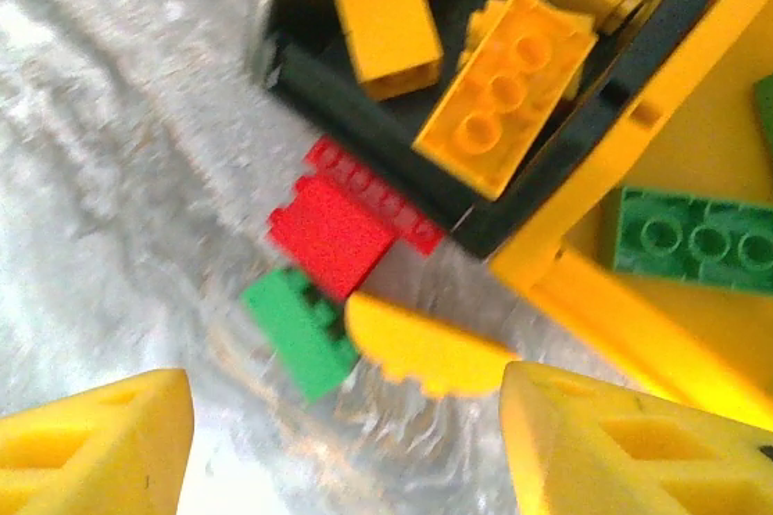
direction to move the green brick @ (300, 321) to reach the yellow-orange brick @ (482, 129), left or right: right
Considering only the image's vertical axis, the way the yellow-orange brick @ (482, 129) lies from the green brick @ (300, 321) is up.
